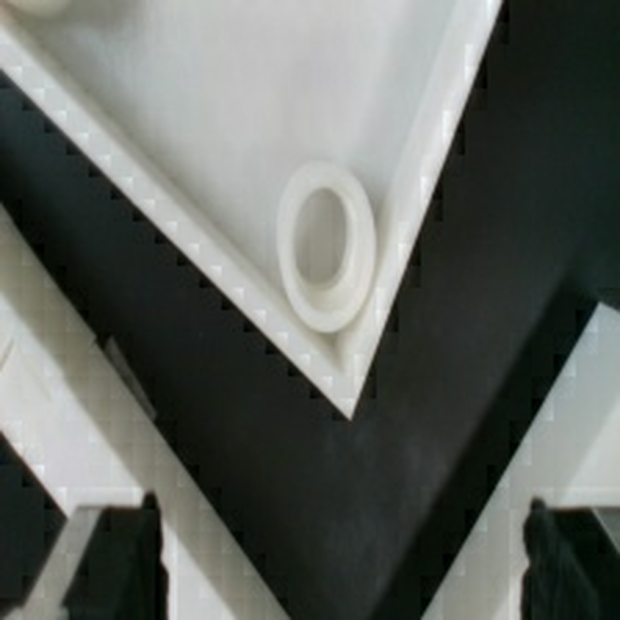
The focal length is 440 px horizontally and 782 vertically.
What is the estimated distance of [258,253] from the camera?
0.558ft

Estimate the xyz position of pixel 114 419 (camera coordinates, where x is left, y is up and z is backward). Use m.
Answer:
(0.071, -0.023, -0.157)

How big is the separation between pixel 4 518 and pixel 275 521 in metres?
0.107

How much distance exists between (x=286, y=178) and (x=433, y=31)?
6.5 centimetres

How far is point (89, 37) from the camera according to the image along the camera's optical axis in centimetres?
15.6

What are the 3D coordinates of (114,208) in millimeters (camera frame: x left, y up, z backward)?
(75, 20, -165)

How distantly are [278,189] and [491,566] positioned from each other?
119mm

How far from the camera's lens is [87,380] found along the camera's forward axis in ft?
0.506

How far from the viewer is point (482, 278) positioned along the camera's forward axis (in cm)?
18.5

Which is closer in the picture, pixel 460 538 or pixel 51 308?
pixel 51 308

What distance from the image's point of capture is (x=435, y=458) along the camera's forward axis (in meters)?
0.191

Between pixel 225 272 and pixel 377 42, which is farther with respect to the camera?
pixel 377 42

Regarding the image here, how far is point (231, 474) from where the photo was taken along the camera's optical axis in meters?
0.182

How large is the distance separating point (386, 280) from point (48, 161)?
12.5cm

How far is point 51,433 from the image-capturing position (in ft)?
0.475

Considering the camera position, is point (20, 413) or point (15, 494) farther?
point (15, 494)

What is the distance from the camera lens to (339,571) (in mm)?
192

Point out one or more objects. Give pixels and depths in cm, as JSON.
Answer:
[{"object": "round raised socket", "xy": [327, 244], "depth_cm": 17.2}, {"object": "white strip", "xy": [56, 388], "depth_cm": 14.4}]
